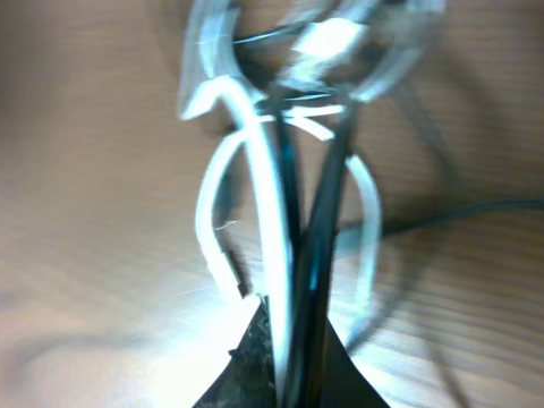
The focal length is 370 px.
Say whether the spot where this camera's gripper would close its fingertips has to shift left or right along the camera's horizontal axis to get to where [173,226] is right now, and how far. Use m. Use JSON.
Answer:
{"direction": "left", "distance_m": 0.053}

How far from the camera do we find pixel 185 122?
193mm

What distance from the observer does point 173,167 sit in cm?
19.3

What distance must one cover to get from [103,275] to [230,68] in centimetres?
13.1

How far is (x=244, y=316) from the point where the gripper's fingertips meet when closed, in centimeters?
8.3

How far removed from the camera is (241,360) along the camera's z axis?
65mm

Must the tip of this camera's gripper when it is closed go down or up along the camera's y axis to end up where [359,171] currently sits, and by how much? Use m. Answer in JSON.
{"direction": "up", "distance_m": 0.049}

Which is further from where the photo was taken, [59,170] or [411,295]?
[59,170]

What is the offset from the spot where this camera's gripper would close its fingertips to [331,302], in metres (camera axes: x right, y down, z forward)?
(0.024, 0.009, 0.067)

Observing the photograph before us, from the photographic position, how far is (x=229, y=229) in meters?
0.18

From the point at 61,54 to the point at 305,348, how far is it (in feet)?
0.78

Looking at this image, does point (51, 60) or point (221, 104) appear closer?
point (221, 104)

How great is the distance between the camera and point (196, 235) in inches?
7.34

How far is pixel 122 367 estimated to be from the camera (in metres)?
0.20

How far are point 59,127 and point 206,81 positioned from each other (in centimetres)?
10.0

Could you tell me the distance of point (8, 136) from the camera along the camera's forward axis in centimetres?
23.6

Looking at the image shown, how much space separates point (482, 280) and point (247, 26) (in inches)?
6.25

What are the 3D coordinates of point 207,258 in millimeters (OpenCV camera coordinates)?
(-32, 27, 183)

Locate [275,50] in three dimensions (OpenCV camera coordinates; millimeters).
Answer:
(2, -75, 178)

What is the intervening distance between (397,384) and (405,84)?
0.13 metres

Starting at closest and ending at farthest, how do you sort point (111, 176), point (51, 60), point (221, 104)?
point (221, 104)
point (111, 176)
point (51, 60)

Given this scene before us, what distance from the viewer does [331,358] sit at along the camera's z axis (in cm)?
6.4

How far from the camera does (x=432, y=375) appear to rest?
0.15 m

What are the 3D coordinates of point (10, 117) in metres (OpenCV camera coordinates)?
(-0.166, -0.055, 0.236)

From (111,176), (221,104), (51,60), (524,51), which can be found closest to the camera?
(524,51)

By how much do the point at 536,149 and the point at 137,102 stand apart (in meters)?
0.19

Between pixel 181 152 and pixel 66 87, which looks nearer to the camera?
pixel 181 152
